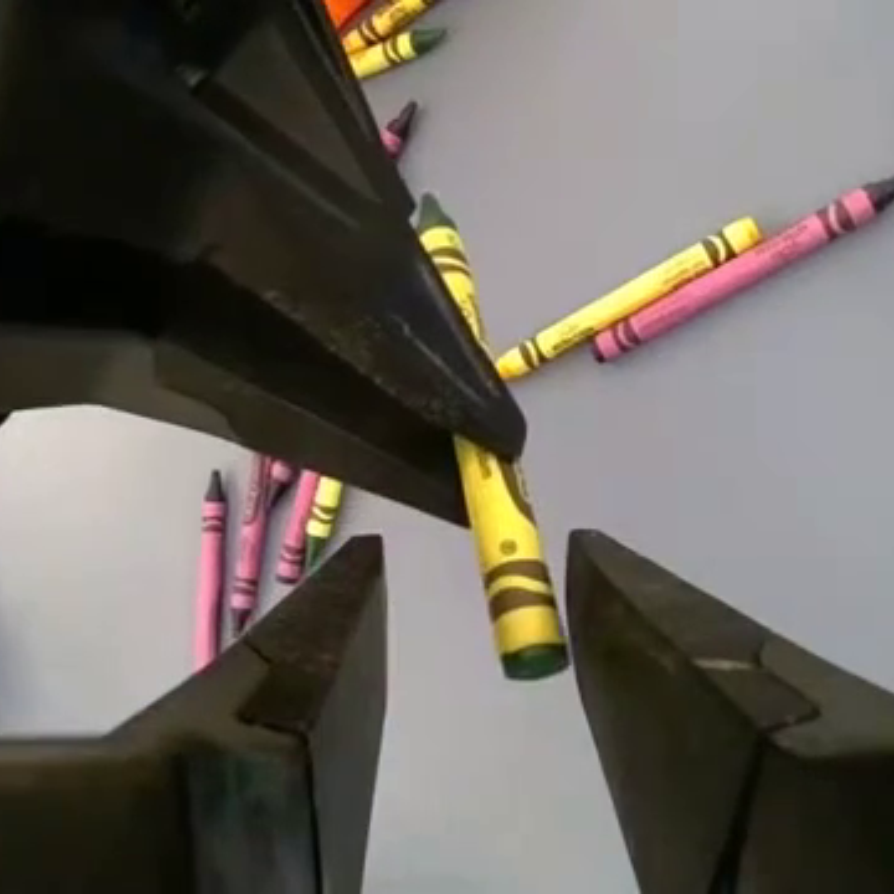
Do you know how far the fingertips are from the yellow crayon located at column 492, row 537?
0.8 cm.

